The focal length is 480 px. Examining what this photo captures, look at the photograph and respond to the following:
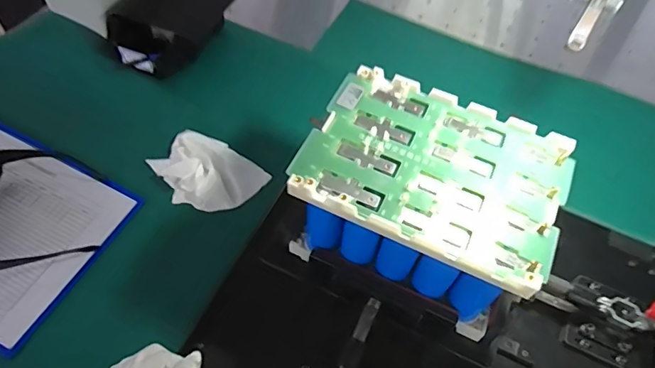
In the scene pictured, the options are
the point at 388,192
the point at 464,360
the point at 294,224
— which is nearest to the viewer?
the point at 388,192

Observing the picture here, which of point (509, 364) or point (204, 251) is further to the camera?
point (204, 251)

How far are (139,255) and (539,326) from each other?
483 mm

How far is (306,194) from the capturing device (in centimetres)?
44.6

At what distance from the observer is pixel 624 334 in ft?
1.738

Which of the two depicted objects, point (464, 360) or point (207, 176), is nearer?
point (464, 360)

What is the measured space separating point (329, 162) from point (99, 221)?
329 mm

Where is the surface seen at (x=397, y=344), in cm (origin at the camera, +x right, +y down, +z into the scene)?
(7.5, 17.1, 51.2)

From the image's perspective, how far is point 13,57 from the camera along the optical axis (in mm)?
713

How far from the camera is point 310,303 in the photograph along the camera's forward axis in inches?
21.09

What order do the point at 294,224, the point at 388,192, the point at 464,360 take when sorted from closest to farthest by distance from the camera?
the point at 388,192
the point at 464,360
the point at 294,224

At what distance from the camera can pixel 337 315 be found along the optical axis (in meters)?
0.523

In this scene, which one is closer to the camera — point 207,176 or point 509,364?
point 509,364

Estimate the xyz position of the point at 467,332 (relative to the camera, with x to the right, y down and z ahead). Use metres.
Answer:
(0.151, 0.161, 0.521)

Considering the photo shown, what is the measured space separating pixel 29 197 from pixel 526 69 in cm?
73.6

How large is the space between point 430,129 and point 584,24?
20.6 cm

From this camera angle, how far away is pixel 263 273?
55.7 cm

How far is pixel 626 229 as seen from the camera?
24.28 inches

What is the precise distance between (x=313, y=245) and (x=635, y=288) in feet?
1.321

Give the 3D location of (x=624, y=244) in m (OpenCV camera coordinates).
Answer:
(0.378, 0.077, 0.612)

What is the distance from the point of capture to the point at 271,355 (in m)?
0.519

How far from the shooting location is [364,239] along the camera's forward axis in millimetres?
504
